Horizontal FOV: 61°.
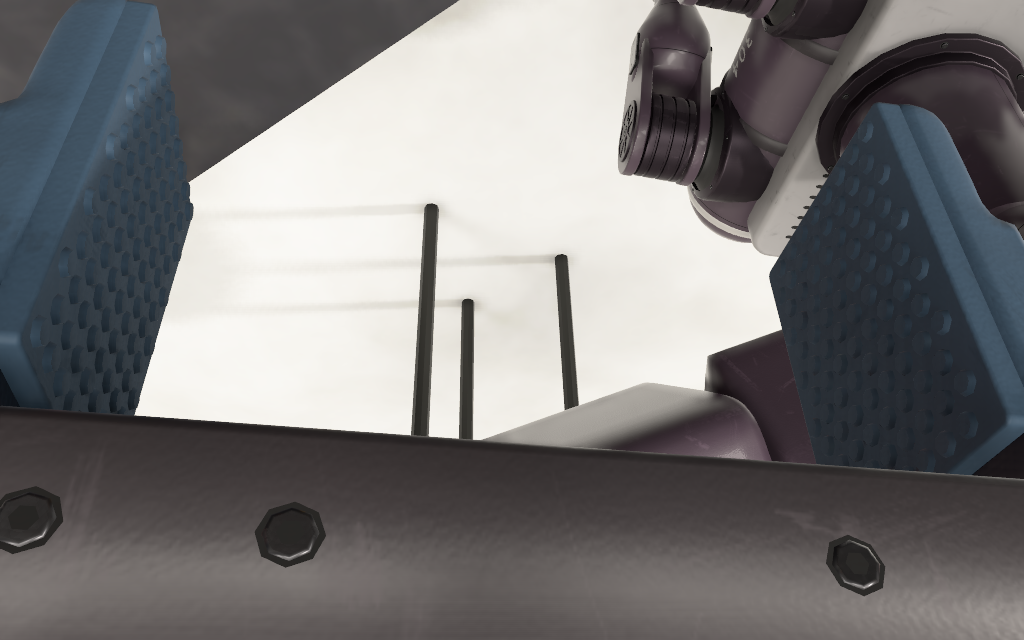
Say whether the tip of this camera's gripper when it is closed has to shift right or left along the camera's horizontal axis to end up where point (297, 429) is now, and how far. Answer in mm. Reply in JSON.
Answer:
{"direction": "left", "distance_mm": 17}

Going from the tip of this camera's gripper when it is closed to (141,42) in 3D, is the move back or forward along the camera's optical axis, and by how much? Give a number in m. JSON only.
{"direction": "back", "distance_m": 0.026}

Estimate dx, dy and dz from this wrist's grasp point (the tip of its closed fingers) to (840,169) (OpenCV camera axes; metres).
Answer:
(0.048, 0.002, -0.001)

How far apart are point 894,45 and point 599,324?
1.354m

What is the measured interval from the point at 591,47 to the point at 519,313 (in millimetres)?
749

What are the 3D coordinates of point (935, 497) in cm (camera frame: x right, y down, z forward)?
(3.6, 1.5, 7.3)

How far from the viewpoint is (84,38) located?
10.0 cm

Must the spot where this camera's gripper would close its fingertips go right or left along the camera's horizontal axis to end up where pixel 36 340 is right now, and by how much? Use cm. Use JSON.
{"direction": "left", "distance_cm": 4.3}

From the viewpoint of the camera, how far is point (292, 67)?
0.438 meters

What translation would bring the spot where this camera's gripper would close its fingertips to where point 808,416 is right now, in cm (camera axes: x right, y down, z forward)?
(4.5, 3.8, 0.2)

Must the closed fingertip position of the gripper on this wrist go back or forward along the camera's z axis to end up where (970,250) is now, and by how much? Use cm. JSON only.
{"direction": "back", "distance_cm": 2.6}

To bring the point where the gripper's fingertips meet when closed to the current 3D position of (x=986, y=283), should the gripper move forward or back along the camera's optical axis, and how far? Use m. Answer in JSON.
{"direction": "back", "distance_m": 0.029}

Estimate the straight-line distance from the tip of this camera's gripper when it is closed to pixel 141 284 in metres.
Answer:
0.054

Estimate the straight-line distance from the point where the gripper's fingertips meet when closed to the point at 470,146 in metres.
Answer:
1.571

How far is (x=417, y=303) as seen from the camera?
2044 mm

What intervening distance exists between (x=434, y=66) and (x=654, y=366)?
1064mm

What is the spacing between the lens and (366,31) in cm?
42.2

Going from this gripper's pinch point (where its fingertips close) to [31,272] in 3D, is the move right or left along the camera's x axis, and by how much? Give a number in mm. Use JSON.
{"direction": "left", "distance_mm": 44}

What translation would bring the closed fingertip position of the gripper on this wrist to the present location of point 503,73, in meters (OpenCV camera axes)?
(-0.015, -0.410, 1.407)

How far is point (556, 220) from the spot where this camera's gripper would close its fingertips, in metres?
1.716
